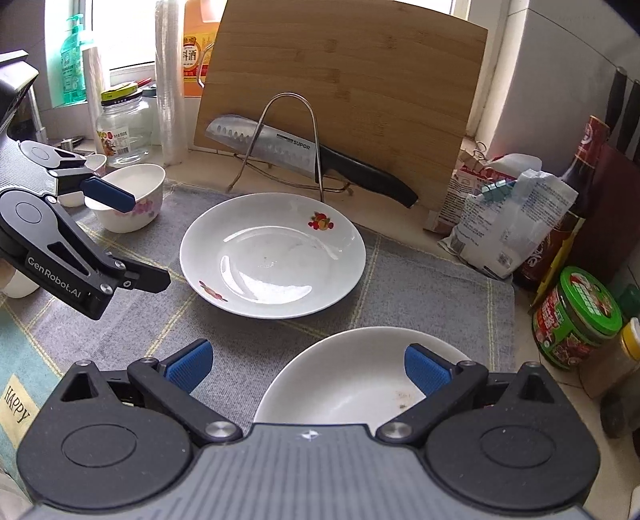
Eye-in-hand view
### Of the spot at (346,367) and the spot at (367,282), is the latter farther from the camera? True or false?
True

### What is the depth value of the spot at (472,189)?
Roughly 13.4 inches

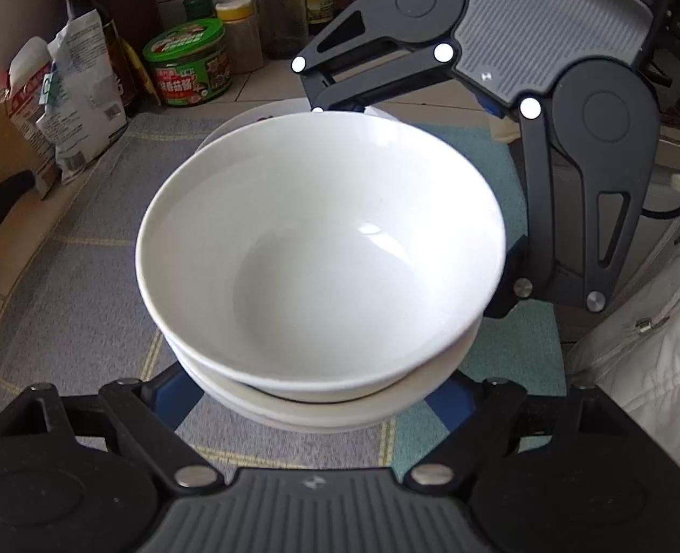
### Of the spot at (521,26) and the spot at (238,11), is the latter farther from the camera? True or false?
True

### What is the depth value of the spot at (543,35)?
Roughly 4.3 inches

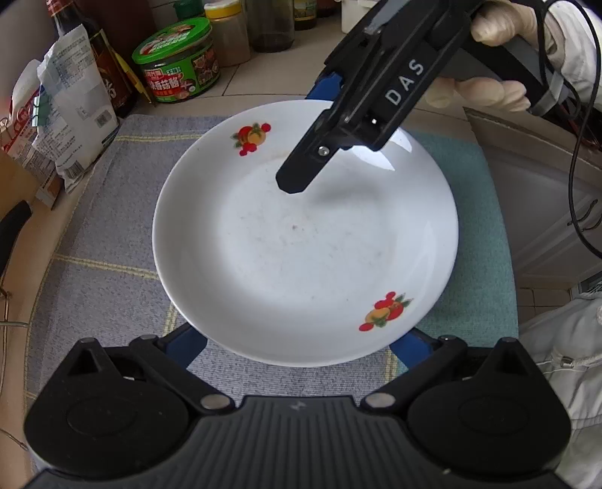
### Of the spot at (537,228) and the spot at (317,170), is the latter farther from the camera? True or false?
False

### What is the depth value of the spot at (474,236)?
Roughly 8.0 inches

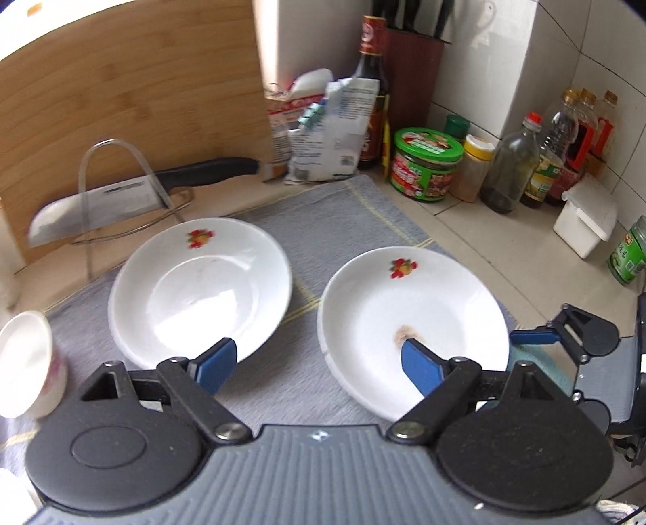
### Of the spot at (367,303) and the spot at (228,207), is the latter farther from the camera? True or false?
True

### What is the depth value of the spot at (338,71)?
Roughly 16.6 inches

